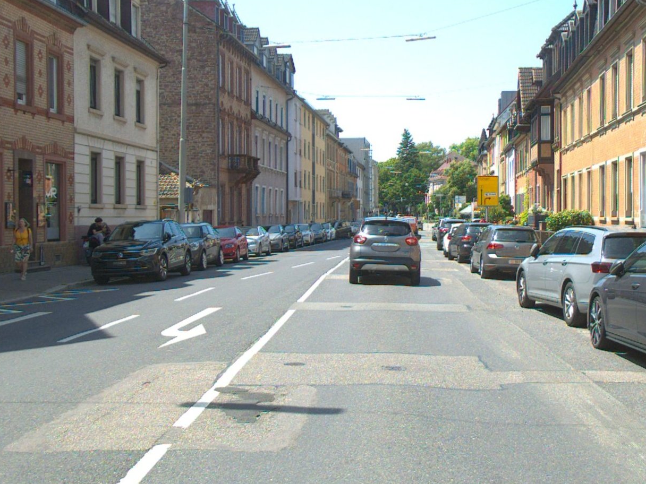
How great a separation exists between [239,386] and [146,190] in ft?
98.7

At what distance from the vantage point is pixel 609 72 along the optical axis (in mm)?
30713

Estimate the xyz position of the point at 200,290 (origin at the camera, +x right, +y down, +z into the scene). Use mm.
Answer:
(-2676, 1014, 19093)

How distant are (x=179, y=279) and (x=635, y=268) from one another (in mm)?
15989

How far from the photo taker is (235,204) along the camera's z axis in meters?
53.0

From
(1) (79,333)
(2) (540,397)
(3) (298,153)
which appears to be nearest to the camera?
(2) (540,397)

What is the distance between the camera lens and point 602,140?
105 feet

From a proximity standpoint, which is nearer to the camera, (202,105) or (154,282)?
(154,282)

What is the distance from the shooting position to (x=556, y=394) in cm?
739

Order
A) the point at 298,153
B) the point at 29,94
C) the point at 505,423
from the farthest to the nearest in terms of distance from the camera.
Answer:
the point at 298,153 > the point at 29,94 > the point at 505,423

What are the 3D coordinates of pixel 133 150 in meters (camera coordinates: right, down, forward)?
(-7.65, -3.54, 35.47)

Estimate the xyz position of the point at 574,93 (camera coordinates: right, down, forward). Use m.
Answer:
(11.65, -6.58, 38.91)

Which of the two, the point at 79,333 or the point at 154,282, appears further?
the point at 154,282

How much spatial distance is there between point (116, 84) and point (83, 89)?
3.90m

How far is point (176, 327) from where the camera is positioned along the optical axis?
12.5 meters

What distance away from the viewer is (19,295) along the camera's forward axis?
2032 centimetres

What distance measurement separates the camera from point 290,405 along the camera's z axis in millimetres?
7039

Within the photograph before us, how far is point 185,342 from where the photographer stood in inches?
424

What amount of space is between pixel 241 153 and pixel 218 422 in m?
49.0

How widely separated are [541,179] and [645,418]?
156 feet

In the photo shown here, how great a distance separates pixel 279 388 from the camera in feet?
25.4

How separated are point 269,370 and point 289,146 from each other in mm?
63371

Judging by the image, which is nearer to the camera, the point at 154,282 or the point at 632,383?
the point at 632,383
